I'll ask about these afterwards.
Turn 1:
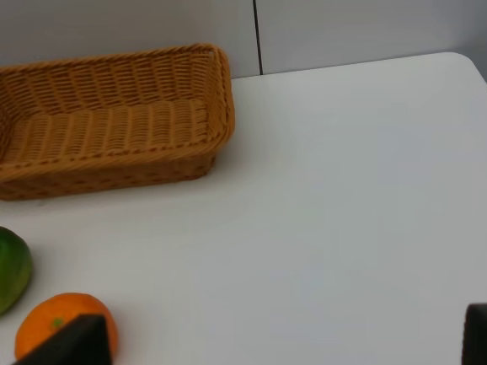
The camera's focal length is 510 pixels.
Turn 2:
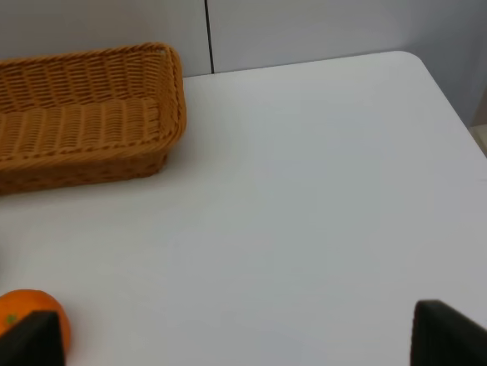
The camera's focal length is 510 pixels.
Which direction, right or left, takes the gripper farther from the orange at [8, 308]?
right
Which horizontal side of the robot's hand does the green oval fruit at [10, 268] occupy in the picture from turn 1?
left
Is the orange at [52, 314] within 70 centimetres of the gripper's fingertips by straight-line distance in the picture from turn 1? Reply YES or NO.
YES
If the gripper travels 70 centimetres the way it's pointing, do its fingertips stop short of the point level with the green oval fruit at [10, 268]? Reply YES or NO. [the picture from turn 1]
NO
